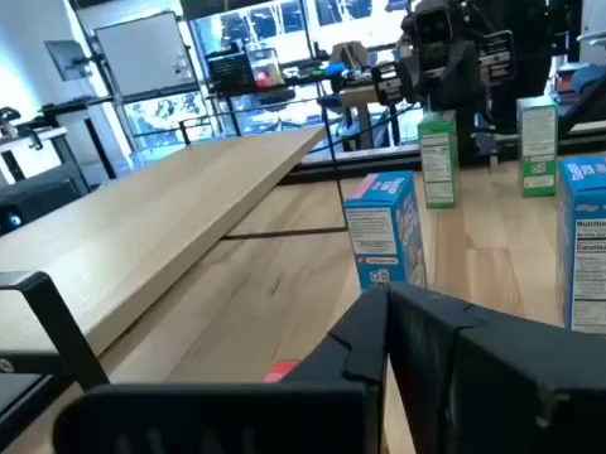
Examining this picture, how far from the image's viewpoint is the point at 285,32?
335.1 cm

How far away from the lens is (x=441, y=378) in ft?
0.190

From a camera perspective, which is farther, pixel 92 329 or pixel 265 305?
pixel 265 305

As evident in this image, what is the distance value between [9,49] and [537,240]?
4.653 meters

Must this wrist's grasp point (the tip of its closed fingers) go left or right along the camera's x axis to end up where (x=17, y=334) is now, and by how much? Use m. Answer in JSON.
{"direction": "left", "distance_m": 0.148}

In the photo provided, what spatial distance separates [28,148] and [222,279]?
11.772ft

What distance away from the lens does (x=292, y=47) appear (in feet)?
11.103

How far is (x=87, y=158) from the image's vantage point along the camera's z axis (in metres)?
4.002

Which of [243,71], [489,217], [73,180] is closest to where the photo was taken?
[489,217]

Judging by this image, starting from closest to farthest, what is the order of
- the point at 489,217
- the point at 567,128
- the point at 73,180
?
1. the point at 489,217
2. the point at 567,128
3. the point at 73,180

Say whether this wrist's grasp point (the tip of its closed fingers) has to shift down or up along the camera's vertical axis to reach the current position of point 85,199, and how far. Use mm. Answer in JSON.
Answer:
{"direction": "up", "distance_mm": 45}

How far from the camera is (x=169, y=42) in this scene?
357.1cm

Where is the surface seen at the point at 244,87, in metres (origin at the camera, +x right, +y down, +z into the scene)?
(-0.457, -1.108, 3.318)

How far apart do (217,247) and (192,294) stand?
0.410 ft

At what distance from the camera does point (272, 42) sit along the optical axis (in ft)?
11.150

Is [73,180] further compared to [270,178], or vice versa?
[73,180]

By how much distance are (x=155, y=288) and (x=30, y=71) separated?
182.75 inches

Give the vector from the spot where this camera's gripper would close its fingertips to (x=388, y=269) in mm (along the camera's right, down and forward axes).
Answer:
(49, 15, 225)

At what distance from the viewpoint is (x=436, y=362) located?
62mm

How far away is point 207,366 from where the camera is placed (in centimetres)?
37.9

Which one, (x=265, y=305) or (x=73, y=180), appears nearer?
(x=265, y=305)

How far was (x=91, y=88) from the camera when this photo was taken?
403.5 centimetres

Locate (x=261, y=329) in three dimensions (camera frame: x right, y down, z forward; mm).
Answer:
(-39, 102, 408)

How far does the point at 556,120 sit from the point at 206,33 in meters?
3.543

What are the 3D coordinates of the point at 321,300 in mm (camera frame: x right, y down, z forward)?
(20, 77, 428)

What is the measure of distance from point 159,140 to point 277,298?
4011 mm

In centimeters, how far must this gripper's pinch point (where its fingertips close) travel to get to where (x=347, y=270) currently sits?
36.6
